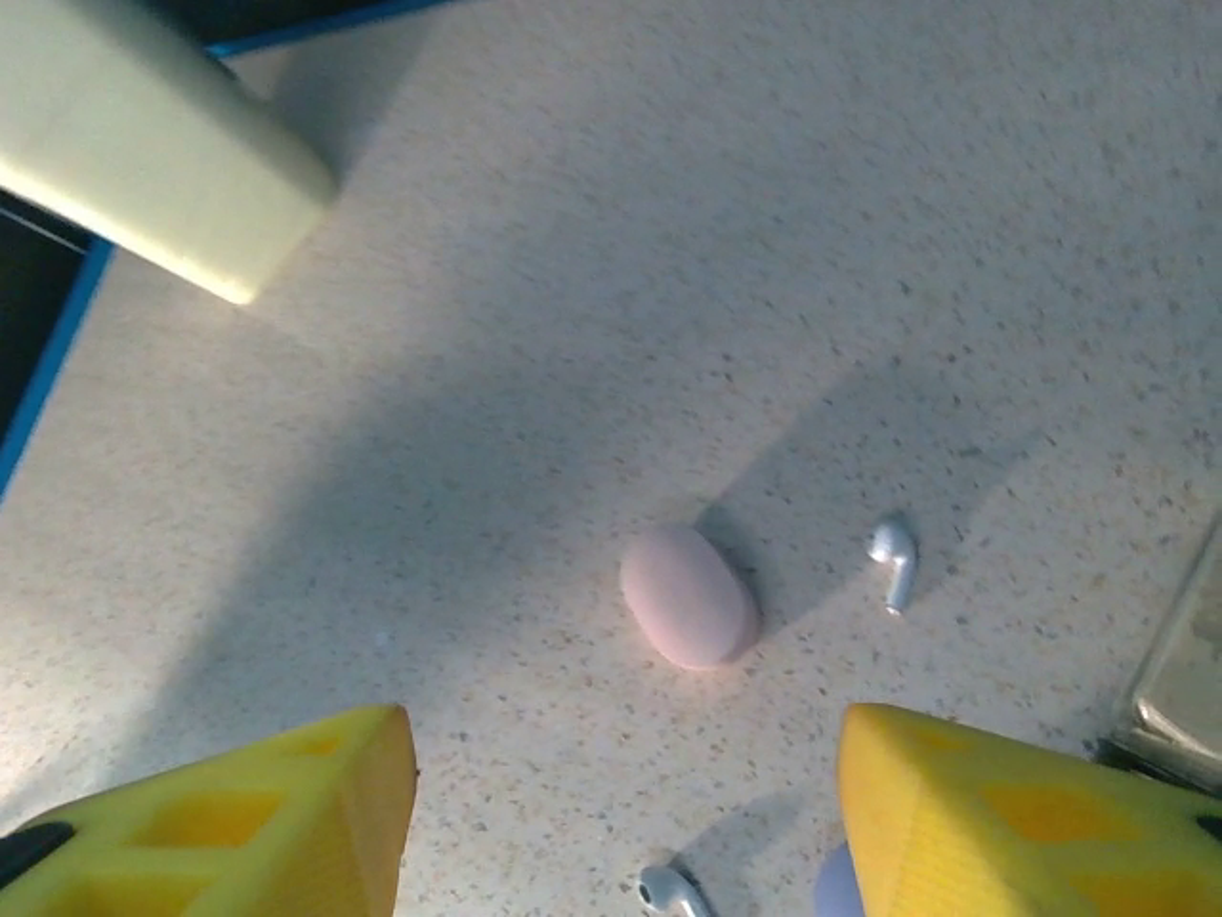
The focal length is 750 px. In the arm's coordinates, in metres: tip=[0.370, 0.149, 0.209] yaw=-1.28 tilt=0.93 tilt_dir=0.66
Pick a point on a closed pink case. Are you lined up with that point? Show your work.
Closed pink case: pixel (688, 597)
Going straight down, the gripper lands at: (878, 759)
Error right in the image ≈ -0.057 m
Error up in the image ≈ 0.058 m
Image right, in the arm's axes = (cos(yaw), sin(yaw)) = (cos(-1.28), sin(-1.28)) = (0.287, -0.958)
Image up, in the arm's axes = (-sin(yaw), cos(yaw)) = (0.958, 0.287)
Move = error right × image right + error up × image up = -0.057 × (0.287, -0.958) + 0.058 × (0.958, 0.287) = (0.039, 0.071) m
Target = tip + move = (0.370, 0.149) + (0.039, 0.071) = (0.409, 0.220) m
Length of the move = √(0.039² + 0.071²) = 0.081 m
Lined up (within 0.02 m)? 0.081 ≥ 0.02, so no
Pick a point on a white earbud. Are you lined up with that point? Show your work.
White earbud: pixel (894, 560)
Going straight down, the gripper lands at: (878, 759)
Error right in the image ≈ 0.015 m
Error up in the image ≈ 0.068 m
Image right, in the arm's axes = (cos(yaw), sin(yaw)) = (cos(-1.28), sin(-1.28)) = (0.287, -0.958)
Image up, in the arm's axes = (-sin(yaw), cos(yaw)) = (0.958, 0.287)
Move = error right × image right + error up × image up = 0.015 × (0.287, -0.958) + 0.068 × (0.958, 0.287) = (0.069, 0.005) m
Target = tip + move = (0.370, 0.149) + (0.069, 0.005) = (0.439, 0.154) m
Length of the move = √(0.069² + 0.005²) = 0.069 m
Lined up (within 0.02 m)? 0.069 ≥ 0.02, so no
